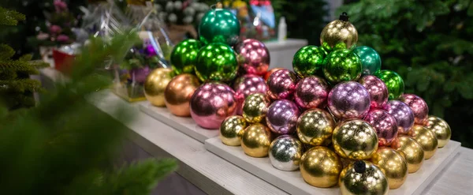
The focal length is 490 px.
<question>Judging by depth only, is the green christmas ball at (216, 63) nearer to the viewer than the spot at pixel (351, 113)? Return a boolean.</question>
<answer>false</answer>
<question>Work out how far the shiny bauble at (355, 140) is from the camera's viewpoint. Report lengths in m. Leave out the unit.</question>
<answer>0.925</answer>
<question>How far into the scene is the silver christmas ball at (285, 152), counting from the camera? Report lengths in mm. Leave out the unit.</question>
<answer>1001</answer>
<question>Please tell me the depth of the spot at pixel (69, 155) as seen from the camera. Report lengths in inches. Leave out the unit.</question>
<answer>20.6</answer>
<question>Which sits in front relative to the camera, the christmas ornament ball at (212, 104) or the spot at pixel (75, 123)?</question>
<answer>spot at pixel (75, 123)</answer>
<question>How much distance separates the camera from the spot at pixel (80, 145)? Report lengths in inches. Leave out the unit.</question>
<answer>20.6</answer>
